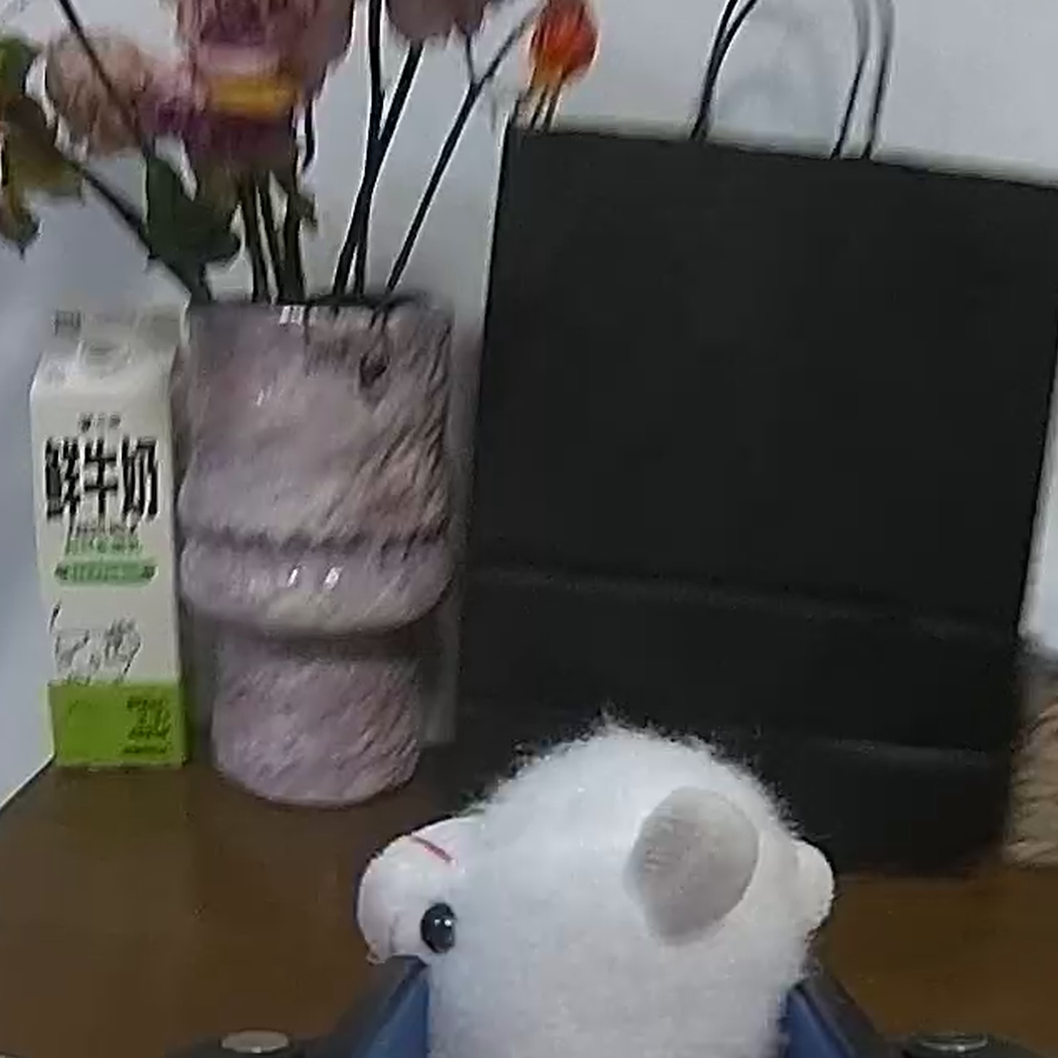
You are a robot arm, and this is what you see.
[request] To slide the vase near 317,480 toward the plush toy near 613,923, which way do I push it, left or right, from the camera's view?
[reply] Right
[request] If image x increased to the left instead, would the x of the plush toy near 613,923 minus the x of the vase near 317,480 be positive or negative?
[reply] Negative
